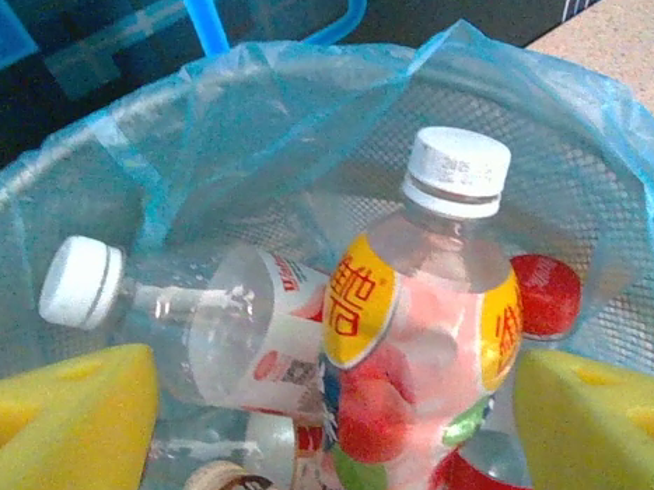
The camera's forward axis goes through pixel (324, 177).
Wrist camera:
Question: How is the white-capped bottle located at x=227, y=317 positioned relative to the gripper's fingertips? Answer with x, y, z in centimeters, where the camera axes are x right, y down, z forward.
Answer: (-3.9, 2.0, 11.6)

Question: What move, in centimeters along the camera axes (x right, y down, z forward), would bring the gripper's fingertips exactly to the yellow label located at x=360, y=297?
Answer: (1.0, 0.3, 7.7)

